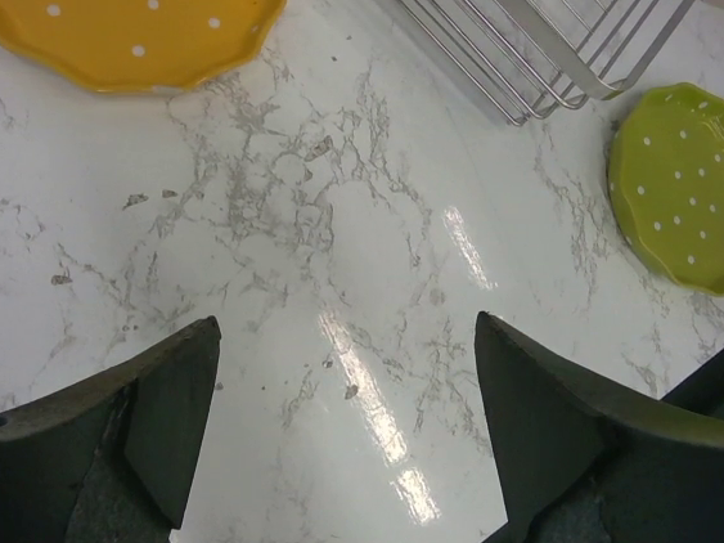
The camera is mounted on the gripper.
Does the part of the dish rack at pixel (547, 31) fall inside the left half of the frame? Answer: no
If the camera pans left, does the orange plate at pixel (121, 23) leave the frame earlier or later than whatever is at the centre right now? Answer: later
